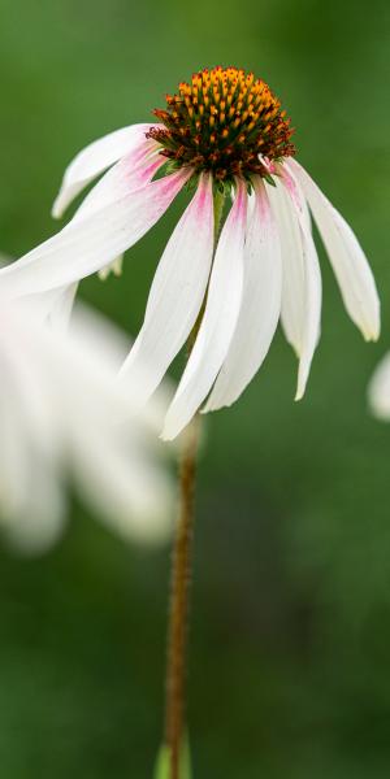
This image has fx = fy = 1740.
**Ignore everything else; how wide is the spiky orange disc floret?**
0.031 meters

**How wide should I open the fingers to get around the flower stem near 181,603?**
0.003 meters

**What is the maximum extent of the drooping petal near 212,320?**
0.051 meters

**Looking at this photo, what's the depth of the drooping petal near 212,320?**
0.336 meters

**So how far away from us is the flower stem near 181,603 in this picture?**
0.374 meters

